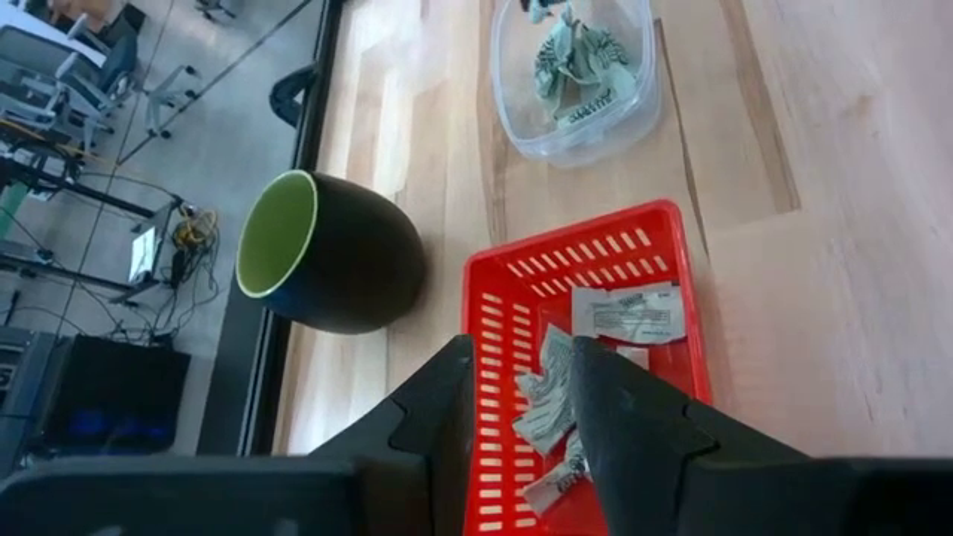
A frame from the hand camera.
To keep a tool well away from the cup, on which side of the stray packet at (636, 314) should it wait, left or right in the image?
=> right
Would light from a torch held at the stray packet at (636, 314) have to travel right or left across the picture to reach the cup?
=> left
Of the right or left border of the picture, which does the red basket at (620, 250) sit away from?
=> left
